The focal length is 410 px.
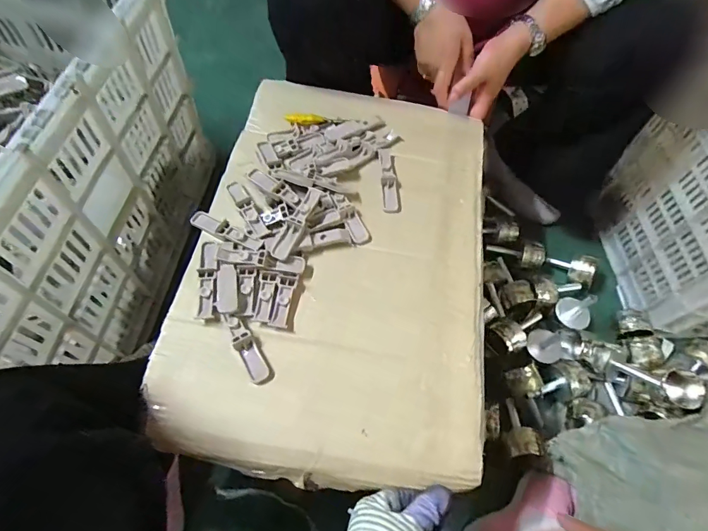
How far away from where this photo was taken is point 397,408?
0.411 metres

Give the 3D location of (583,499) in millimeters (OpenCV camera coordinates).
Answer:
(318, 325, 564)

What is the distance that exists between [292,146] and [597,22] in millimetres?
573

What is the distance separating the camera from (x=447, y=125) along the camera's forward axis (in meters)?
0.601

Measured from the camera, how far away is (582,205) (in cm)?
83.9

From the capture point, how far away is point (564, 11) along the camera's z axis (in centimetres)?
56.6

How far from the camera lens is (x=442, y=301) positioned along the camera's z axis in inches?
18.65

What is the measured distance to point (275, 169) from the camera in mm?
523

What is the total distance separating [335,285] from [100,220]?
1.133 ft

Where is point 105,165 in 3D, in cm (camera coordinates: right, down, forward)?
(-33.3, -13.4, 54.6)

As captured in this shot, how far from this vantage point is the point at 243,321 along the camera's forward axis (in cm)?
43.4

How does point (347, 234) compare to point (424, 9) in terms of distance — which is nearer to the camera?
point (347, 234)

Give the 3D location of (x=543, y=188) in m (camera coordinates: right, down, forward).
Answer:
(0.402, -0.162, 0.860)

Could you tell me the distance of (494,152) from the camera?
0.875 m

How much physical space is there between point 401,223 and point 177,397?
32.3 centimetres

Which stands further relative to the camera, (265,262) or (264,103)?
(264,103)

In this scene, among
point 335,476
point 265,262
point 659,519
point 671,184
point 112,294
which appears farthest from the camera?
point 671,184

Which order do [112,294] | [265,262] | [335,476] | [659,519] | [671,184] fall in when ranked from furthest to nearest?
[671,184], [112,294], [659,519], [265,262], [335,476]

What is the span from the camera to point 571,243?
862 mm

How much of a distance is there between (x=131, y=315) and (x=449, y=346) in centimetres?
52.0

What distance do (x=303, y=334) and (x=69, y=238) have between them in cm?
31.2

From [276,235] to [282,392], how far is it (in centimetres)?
18.0
